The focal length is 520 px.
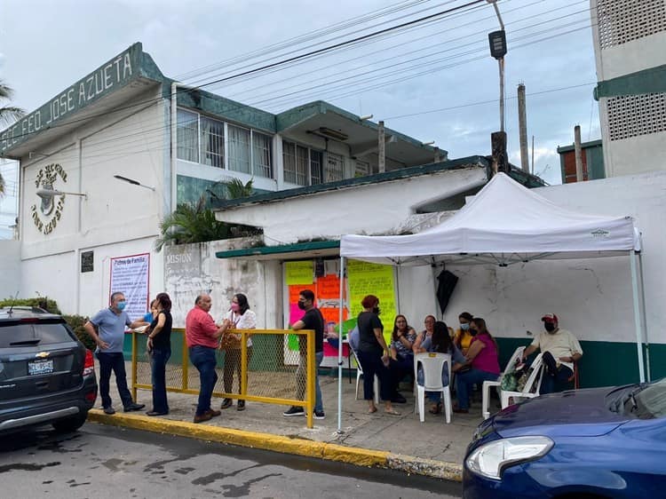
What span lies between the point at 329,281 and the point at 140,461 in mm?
5210

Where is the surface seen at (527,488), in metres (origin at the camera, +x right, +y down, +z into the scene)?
(1.09, 1.34, 2.89)

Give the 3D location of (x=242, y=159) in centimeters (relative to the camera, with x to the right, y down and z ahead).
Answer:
(-270, -270, 1545)

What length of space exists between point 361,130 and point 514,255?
10.5 metres

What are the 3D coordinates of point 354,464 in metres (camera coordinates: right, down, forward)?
(0.23, 2.29, 5.48)

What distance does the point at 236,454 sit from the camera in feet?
19.4

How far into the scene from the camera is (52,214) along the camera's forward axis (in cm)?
1742

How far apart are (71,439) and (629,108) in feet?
31.9

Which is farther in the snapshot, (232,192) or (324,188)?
(232,192)

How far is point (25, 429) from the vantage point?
6.01 meters

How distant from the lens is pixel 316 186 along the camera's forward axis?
1005cm

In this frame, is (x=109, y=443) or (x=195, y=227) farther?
(x=195, y=227)

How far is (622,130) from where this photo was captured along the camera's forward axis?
855 cm

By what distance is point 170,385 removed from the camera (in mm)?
7988

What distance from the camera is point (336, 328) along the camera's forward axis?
9930 mm

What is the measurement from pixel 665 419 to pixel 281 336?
469 centimetres

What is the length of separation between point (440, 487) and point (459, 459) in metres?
0.51

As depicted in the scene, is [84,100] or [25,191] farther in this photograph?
[25,191]

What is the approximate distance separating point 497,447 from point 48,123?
17.4 meters

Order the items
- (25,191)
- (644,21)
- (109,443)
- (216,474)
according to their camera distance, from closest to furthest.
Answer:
1. (216,474)
2. (109,443)
3. (644,21)
4. (25,191)

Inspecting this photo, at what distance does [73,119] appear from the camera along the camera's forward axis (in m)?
15.8

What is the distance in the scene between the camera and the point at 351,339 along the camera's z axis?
25.2ft

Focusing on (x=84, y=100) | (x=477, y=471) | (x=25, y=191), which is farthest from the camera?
(x=25, y=191)
